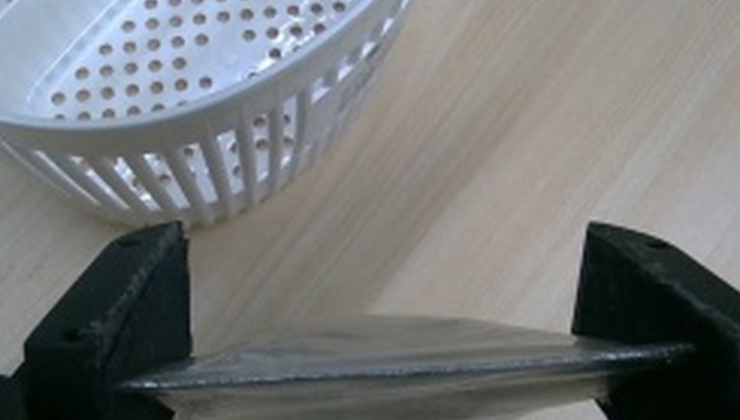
**For my depth test, please say which of the spot at (255, 86) and the spot at (693, 358) is the farther object.**
spot at (255, 86)

**The spot at (149, 182): more than 30 centimetres from the lens or not?**
nope

**distance from camera to the basket @ (125, 25) (centimeters)? Leave out the unit.**
23.0

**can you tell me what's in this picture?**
a gripper with two black fingers has something thin and see-through stretched between them, over a light wood-grain surface with a white plastic basket on it.

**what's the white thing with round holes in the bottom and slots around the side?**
it's a white plastic basket.

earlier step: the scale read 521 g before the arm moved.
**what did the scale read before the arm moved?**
the scale read 521 g.

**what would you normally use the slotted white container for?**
holding or storing small items

